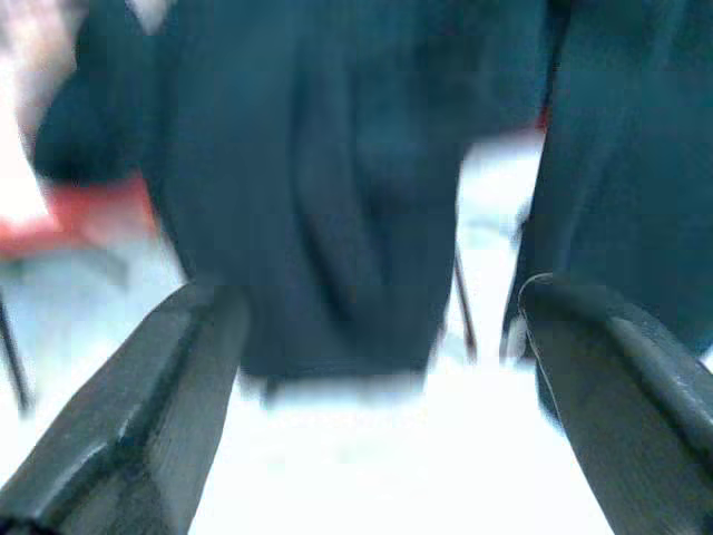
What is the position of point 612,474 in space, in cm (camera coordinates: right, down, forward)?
(3.9, 3.2, 6.9)

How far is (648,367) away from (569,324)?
2.0cm

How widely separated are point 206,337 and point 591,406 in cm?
6.4

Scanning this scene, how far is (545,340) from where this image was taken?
0.305 ft

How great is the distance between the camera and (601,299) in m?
0.080

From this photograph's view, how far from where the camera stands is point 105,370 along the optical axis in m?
0.063

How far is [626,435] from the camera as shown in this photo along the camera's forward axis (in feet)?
0.213

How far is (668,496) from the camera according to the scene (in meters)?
0.059

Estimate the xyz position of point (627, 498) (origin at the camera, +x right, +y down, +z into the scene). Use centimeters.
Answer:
(3.9, 3.4, 6.6)

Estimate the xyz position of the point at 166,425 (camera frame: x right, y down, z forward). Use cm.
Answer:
(-2.5, 2.1, 5.9)

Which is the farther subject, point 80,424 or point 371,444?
point 371,444

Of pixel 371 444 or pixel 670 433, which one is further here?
pixel 371 444

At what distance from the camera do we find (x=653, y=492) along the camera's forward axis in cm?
6.1

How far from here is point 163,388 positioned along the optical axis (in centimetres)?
6.0

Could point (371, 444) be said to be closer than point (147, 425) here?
No

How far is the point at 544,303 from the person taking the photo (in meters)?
0.094

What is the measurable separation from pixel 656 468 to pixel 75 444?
0.073m

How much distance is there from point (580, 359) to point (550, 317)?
0.046 ft

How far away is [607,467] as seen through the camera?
2.78 inches
